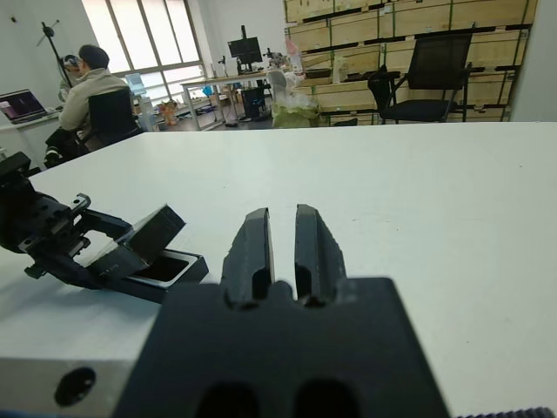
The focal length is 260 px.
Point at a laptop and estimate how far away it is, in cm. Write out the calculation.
Position in the image: (20, 106)
Edges: (18, 91), (26, 121)
Size in pixels = sqrt((26 - 18)^2 + (121 - 91)^2) = 31 px
True size ≈ 26.1 cm
Depth = focal length * true size / size in pixels = 260 * 26.1 / 31 = 218.9 cm
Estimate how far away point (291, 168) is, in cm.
49.0
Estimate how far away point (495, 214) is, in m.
0.287
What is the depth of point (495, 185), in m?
0.342
